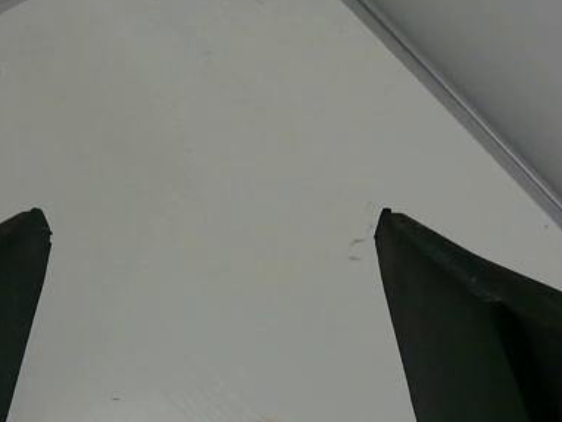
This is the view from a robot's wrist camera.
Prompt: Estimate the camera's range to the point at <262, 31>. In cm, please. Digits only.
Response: 56.3

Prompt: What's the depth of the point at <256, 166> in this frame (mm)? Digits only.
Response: 509

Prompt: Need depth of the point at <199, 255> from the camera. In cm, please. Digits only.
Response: 45.7

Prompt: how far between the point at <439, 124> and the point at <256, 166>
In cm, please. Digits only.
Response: 23.9

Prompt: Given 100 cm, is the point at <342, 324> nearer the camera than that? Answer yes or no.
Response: Yes.

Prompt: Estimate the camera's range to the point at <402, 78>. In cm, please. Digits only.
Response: 63.4

